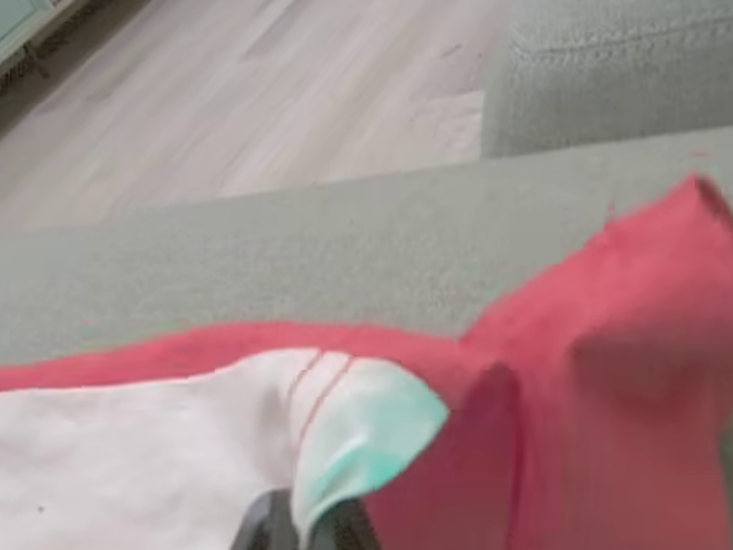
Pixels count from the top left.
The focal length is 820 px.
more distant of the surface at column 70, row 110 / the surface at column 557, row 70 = the surface at column 70, row 110
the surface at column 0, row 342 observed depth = 345 mm
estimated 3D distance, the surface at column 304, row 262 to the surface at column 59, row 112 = 2056 mm
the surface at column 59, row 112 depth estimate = 2170 mm
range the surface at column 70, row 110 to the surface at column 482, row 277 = 2051 mm
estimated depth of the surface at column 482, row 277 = 256 mm
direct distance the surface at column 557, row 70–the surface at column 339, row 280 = 229 mm
